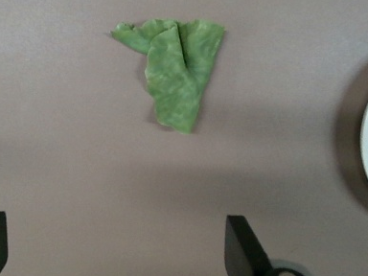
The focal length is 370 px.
How far should you strafe to line up with the lettuce @ (x=175, y=69), in centimeters? right by 4.4 cm
up/down in my cam frame to face the lettuce @ (x=175, y=69) up
What's the along-axis gap between the gripper tips and the lettuce @ (x=175, y=69), in centimeters? 20.2 cm
